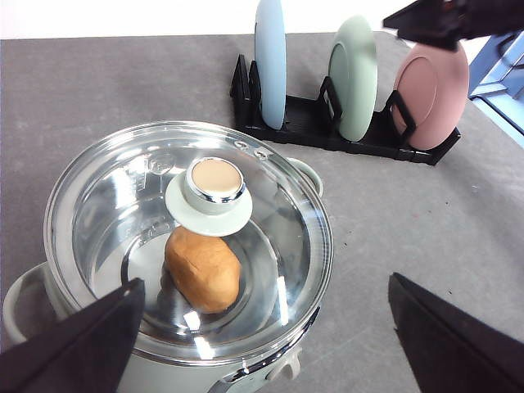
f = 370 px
(1) Tell me how far it is between the lid @ (x=110, y=223) and the potato @ (x=202, y=265).
[A] 5.7 centimetres
[B] 10.6 centimetres
[C] 3.1 centimetres
Solution: [B]
(2) Do you know how wide the lid @ (x=110, y=223) is?
[A] 13.0 centimetres
[B] 44.6 centimetres
[C] 7.0 centimetres
[D] 24.1 centimetres
Solution: [D]
(3) 14 centimetres wide hole, the potato @ (x=202, y=265) pass or not
[A] No
[B] Yes
Solution: [B]
(4) Guess how far the potato @ (x=202, y=265) is from the lens.
[A] 34.4 centimetres
[B] 19.8 centimetres
Solution: [A]
